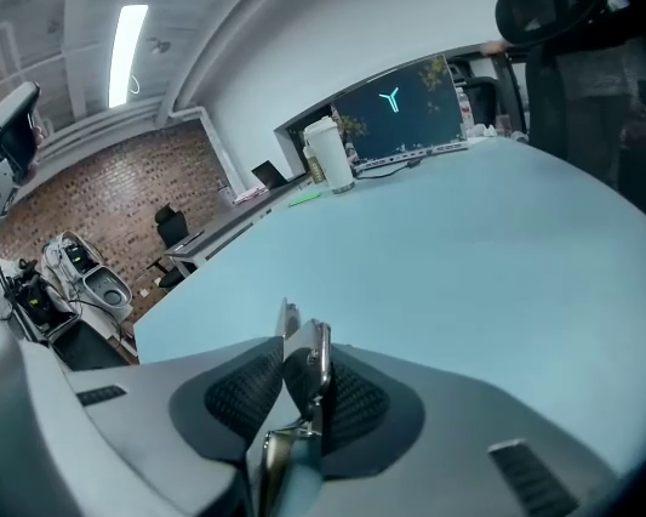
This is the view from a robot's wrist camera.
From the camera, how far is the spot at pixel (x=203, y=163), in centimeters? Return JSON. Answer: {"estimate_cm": 231.2}
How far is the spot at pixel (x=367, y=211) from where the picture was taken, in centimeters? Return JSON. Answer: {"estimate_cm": 32.9}
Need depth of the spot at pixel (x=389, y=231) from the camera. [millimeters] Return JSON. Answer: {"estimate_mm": 254}
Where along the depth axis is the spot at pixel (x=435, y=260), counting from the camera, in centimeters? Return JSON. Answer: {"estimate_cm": 18.0}
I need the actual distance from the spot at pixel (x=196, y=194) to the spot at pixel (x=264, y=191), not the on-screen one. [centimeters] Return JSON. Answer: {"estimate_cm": 160.9}
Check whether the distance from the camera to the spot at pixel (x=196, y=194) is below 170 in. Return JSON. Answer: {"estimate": true}
